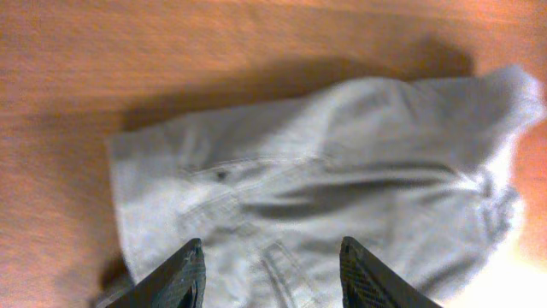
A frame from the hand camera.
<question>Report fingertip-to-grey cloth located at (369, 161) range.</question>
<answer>0.227 metres</answer>
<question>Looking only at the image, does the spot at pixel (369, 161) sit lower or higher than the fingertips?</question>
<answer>higher</answer>
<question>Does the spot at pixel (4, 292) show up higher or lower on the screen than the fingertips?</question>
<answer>lower</answer>
